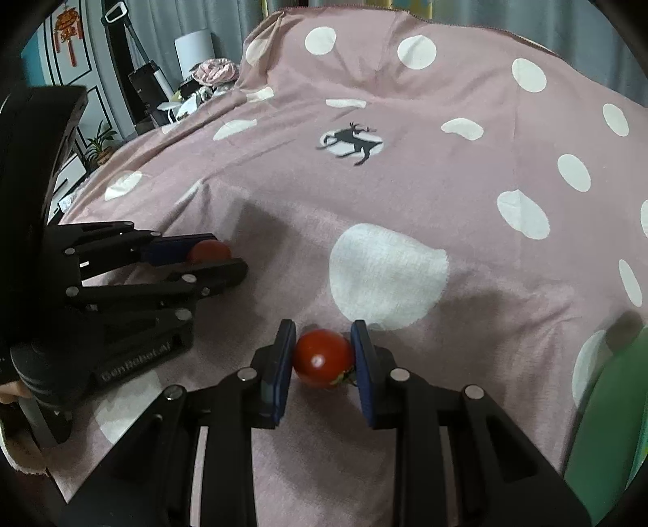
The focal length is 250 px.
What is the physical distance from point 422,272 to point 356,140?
204 mm

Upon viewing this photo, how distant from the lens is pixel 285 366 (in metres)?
0.085

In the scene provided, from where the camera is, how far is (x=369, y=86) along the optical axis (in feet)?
1.168

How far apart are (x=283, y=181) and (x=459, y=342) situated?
18.7 centimetres

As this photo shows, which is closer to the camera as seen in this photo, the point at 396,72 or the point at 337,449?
the point at 337,449

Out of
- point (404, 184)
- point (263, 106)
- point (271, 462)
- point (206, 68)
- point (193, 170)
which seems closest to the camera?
point (271, 462)

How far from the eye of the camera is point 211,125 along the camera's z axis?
0.333m

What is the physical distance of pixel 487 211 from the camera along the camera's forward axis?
0.186m

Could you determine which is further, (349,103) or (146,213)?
(349,103)

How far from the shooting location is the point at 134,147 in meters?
0.298

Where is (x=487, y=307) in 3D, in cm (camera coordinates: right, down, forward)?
(8.9, 2.3, 11.5)

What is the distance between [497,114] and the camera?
0.264 m

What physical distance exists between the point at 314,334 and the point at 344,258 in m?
0.055

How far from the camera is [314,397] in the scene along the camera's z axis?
11.3 cm

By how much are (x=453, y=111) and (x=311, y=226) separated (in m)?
0.342

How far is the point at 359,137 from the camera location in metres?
0.269

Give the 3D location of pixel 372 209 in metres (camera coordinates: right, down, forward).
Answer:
(0.036, -0.044, 0.188)

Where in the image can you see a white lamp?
(195, 47)
